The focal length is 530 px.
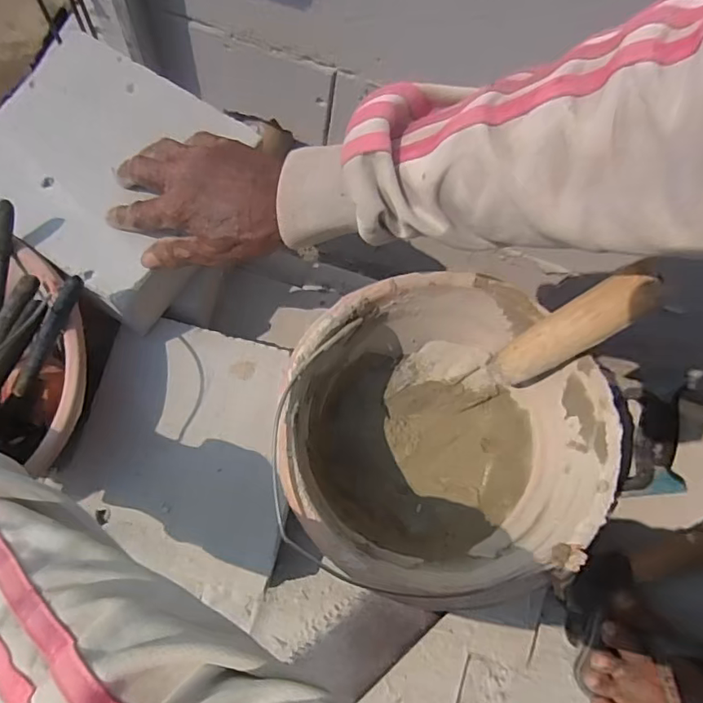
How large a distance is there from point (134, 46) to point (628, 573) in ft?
2.57

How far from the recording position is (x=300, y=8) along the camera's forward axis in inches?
21.73

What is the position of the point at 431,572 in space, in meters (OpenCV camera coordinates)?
(0.056, 0.168, 0.404)

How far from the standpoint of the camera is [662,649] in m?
0.52

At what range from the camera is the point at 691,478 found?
23.71 inches

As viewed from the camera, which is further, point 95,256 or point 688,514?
point 688,514

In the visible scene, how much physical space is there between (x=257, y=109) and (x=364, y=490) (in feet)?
1.66

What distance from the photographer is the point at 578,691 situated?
0.54 metres

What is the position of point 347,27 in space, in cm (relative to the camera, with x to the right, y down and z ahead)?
(-1.1, -32.5, 55.9)

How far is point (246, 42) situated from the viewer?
24.04 inches

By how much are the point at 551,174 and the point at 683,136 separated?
53 mm

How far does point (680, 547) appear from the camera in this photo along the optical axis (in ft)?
1.82

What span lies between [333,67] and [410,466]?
443 millimetres

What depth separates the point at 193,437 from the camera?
45.8 centimetres

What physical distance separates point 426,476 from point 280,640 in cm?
21.1

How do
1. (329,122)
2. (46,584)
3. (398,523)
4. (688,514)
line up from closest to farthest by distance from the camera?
(46,584) < (398,523) < (688,514) < (329,122)

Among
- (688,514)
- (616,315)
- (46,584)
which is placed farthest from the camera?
(688,514)

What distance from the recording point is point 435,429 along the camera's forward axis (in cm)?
53.8

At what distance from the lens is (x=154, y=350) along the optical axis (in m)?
0.48

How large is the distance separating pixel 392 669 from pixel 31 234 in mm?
509

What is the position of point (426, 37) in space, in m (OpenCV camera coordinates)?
(0.065, -0.301, 0.548)

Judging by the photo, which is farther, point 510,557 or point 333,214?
point 510,557

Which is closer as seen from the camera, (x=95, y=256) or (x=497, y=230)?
(x=497, y=230)
